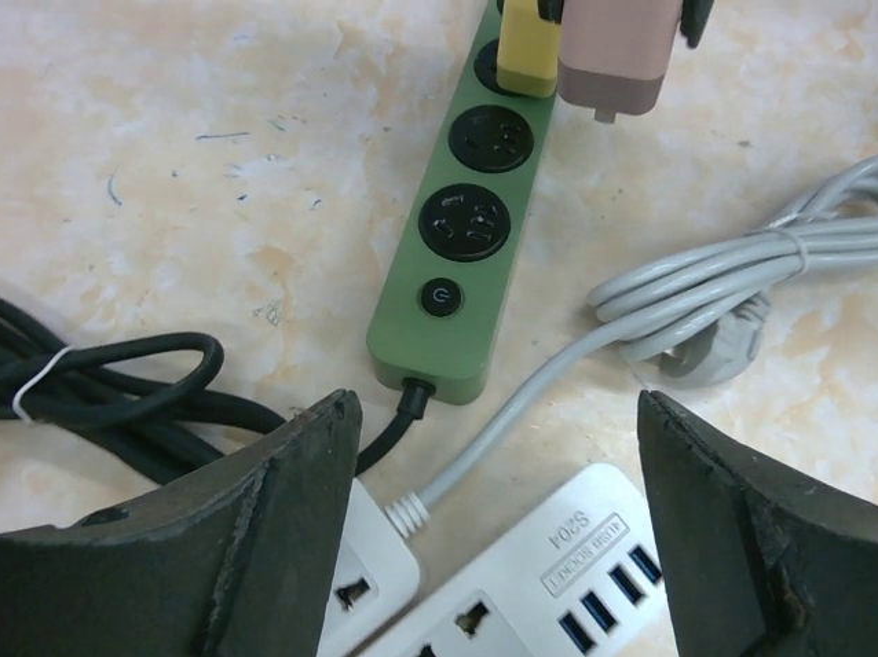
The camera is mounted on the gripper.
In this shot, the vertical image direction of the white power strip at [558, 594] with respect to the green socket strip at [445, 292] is down.
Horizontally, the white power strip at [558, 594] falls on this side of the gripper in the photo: right
